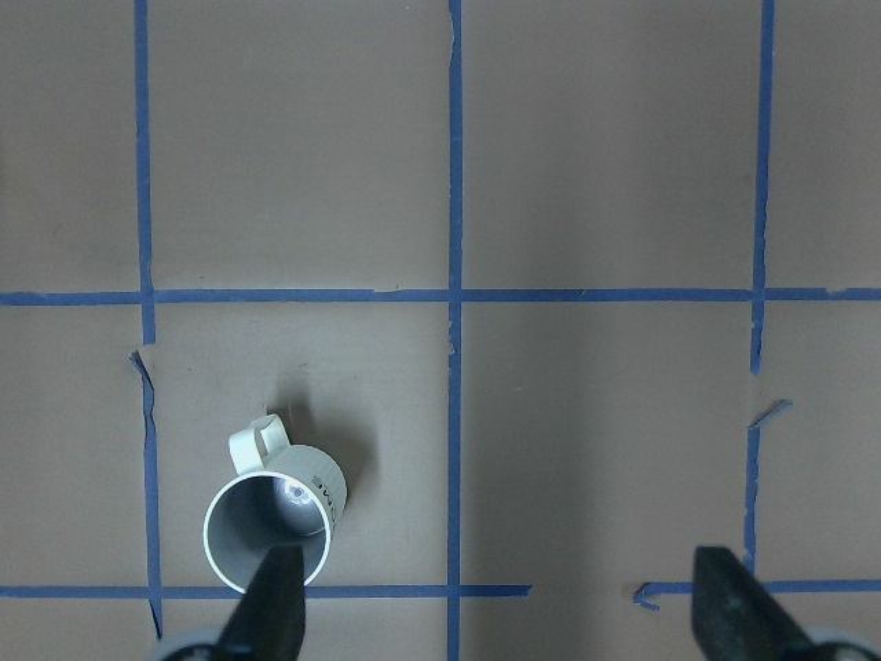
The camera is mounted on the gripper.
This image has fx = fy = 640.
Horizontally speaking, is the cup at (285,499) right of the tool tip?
no
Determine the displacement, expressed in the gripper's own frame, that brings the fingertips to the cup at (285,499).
13.9 cm left / 11.1 cm down / 33.7 cm forward
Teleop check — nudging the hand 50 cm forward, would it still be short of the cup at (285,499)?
no
